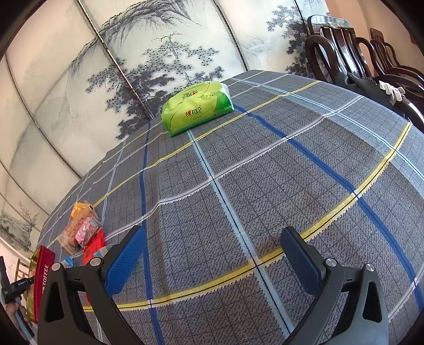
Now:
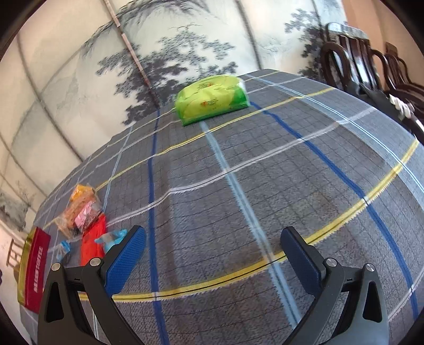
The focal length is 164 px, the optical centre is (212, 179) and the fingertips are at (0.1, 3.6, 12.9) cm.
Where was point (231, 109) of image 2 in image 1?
[215, 116]
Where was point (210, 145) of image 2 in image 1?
[196, 154]
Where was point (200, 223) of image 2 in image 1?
[187, 231]
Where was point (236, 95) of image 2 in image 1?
[219, 101]
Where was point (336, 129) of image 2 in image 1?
[321, 123]
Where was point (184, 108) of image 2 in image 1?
[170, 119]
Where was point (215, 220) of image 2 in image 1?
[202, 228]
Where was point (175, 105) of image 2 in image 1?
[162, 117]
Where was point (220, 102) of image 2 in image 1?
[204, 110]
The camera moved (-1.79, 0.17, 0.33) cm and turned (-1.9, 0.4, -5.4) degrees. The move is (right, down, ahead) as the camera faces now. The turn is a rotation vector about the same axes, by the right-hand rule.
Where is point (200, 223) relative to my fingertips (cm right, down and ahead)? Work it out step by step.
Same point in image 1: (187, 231)
Lens distortion: small
Without the rotation = (187, 231) rotated by (1.9, -0.4, 5.4) degrees = (182, 223)
Disparity in x = 182 - 200 = -18 px
Pixels from centre = 182 - 212 = -30 px
Depth = (focal length * move right - pixels from centre * move ahead) / disparity = (164 * (-1.79) - (-30) * 0.33) / (-18) = (-293.56 - (-9.9)) / (-18) = -283.66 / (-18) = 15.8 cm
Right of the camera: about -1.3 cm
Down from the camera: about 4.3 cm
Offset = (right, down, depth) - fingertips = (-1.3, 4.3, 15.8) - (0.1, 3.6, 12.9) = (-1.4, 0.7, 2.9) cm
Between the fingers? no
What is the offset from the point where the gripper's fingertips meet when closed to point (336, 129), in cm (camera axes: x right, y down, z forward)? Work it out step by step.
Same point in image 1: (321, 123)
Lens distortion: too large to triangulate
Depth: about 17.0 cm
Right of the camera: about 17.0 cm
Down from the camera: about -6.9 cm
Offset = (right, down, depth) - fingertips = (17.0, -6.9, 17.0) - (0.1, 3.6, 12.9) = (16.9, -10.5, 4.1) cm
Between the fingers? no
